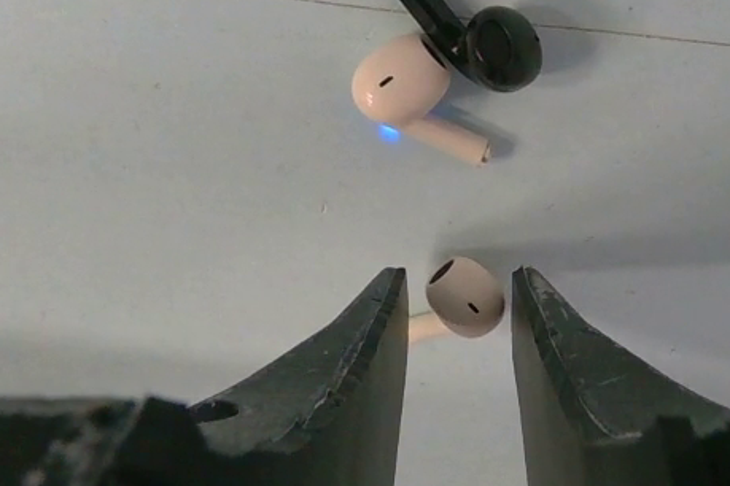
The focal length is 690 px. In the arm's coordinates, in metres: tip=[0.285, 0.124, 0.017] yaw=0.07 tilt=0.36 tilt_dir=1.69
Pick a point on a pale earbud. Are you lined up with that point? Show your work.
Pale earbud: at (469, 297)
Spot straight below the gripper: (458, 279)
Gap right in the picture ≈ 0.003 m
Gap up in the picture ≈ -0.002 m
Picture right, in the arm's axes = (cos(yaw), sin(yaw)) = (cos(0.07), sin(0.07)) = (0.998, 0.070)
Picture up, in the arm's axes = (-sin(yaw), cos(yaw)) = (-0.070, 0.998)
Move = gap right × picture right + gap up × picture up = 0.003 × (0.998, 0.070) + (-0.002) × (-0.070, 0.998) = (0.003, -0.002) m
Target = tip + move = (0.285, 0.124) + (0.003, -0.002) = (0.288, 0.122) m
Length of the move = √(0.003² + (-0.002)²) = 0.004 m
Lined up (within 0.02 m)? 0.004 < 0.02, so yes
